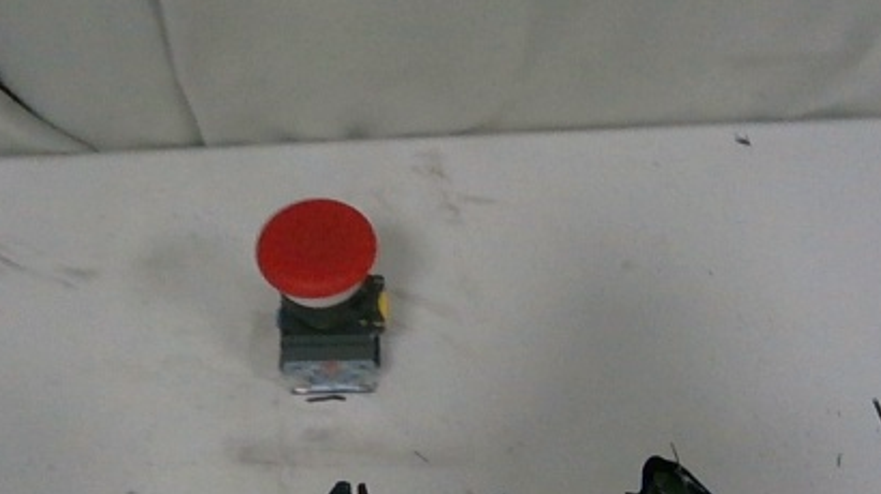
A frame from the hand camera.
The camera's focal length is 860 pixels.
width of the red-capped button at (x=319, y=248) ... 4 cm.
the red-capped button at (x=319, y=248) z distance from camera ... 27 cm.
